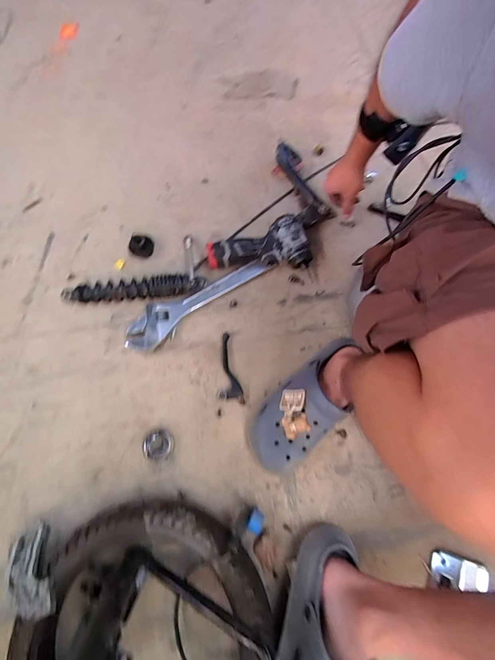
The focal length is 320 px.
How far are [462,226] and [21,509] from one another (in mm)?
750

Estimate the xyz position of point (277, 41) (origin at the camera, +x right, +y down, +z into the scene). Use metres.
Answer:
(0.084, -0.813, 0.889)

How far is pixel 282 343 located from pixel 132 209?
17.39 inches

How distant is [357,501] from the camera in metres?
0.532

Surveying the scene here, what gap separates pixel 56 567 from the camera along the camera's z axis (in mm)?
461

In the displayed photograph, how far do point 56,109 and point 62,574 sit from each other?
3.415 feet

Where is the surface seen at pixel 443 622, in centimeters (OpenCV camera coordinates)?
(22.2, 33.1, 35.7)

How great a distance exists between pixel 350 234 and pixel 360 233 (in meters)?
0.021

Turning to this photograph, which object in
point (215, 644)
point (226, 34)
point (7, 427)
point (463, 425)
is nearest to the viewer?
point (463, 425)

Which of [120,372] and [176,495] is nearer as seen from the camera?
[176,495]

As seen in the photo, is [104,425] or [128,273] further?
[128,273]

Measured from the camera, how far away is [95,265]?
0.685m

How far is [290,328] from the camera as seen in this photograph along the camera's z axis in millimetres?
622

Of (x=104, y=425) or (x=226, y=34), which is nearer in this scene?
(x=104, y=425)

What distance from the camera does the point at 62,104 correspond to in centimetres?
84.9

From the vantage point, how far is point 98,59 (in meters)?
0.889

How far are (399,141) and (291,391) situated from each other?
415 millimetres

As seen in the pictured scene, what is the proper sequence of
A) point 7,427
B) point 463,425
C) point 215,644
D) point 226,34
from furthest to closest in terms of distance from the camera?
point 226,34 > point 7,427 > point 215,644 > point 463,425

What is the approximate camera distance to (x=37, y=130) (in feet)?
2.679

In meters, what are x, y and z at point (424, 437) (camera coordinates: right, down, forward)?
(0.113, 0.069, 0.202)

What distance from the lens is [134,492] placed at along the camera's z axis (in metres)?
0.542

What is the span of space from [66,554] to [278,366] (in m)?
0.441

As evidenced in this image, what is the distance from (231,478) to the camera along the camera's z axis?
54.7 centimetres
